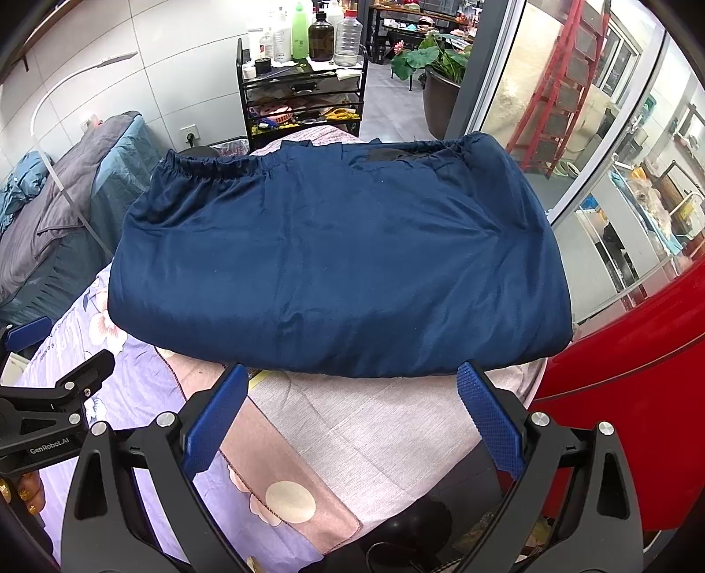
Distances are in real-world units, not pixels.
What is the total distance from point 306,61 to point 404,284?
0.77 meters

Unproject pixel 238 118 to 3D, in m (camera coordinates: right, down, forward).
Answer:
(-0.554, -0.832, 1.073)

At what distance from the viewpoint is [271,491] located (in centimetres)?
28.0

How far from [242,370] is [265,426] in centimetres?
27.2

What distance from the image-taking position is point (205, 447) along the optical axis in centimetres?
6.7

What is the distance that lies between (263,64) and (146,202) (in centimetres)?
53.5

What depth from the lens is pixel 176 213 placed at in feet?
0.96

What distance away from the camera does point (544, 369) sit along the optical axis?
355 millimetres

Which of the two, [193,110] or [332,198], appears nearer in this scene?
[332,198]

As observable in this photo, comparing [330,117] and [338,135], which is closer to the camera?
[338,135]

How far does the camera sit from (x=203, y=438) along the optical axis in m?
0.07

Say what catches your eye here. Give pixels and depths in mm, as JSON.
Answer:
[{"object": "grey-pink cloth", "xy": [379, 432], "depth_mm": 314}]

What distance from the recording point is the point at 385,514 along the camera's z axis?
26.9cm

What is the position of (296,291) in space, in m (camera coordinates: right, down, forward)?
(-0.046, 0.005, 0.228)

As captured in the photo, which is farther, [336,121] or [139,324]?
[336,121]

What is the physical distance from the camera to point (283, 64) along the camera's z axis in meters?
0.57

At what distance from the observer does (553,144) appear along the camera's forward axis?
4.342 feet
